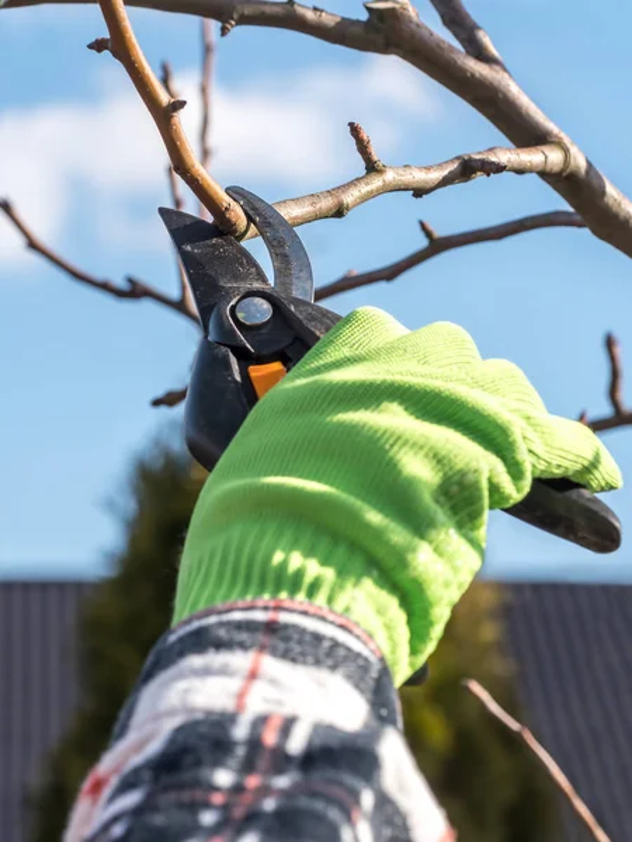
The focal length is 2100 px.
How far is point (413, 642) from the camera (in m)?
0.61
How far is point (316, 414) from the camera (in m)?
0.63
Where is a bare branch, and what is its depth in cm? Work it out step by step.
Pixel: (420, 180)
Edge pixels: (249, 230), (563, 152)
Span in the image = sqrt((563 - 249)^2 + (230 - 152)^2) = 324 px
Real span ≈ 14.0 cm
Depth = focal length * real span / span in the image = 2100 * 14.0 / 324 = 90.7 cm
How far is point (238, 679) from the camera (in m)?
0.56
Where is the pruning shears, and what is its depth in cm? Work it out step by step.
Pixel: (285, 334)
Edge pixels: (163, 221), (614, 549)
Span in the image = sqrt((614 - 163)^2 + (549 - 221)^2) = 558 px
Real span ≈ 20.3 cm
Depth = focal length * real span / span in the image = 2100 * 20.3 / 558 = 76.4 cm
